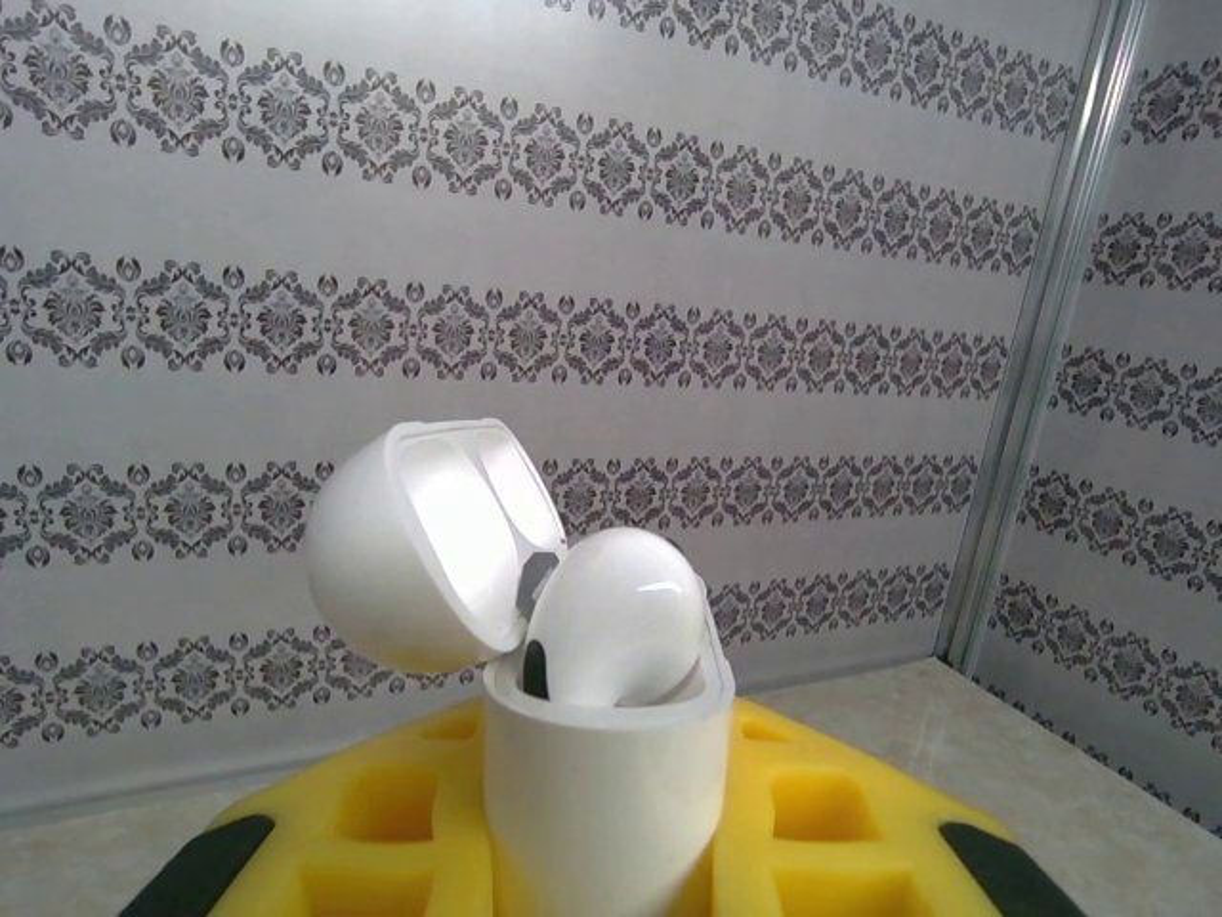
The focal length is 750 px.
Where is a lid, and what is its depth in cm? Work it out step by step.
Position in the image: (434, 533)
Edge pixels: (377, 439), (486, 658)
Span in pixels = √((486 - 377)² + (658 - 439)²) = 245 px
Physical span ≈ 2.3 cm
Distance from the camera = focal length × physical span / span in pixels = 750 × 2.3 / 245 = 7.0 cm
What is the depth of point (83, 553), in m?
0.501
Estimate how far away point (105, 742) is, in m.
0.541
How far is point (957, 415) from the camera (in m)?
0.823
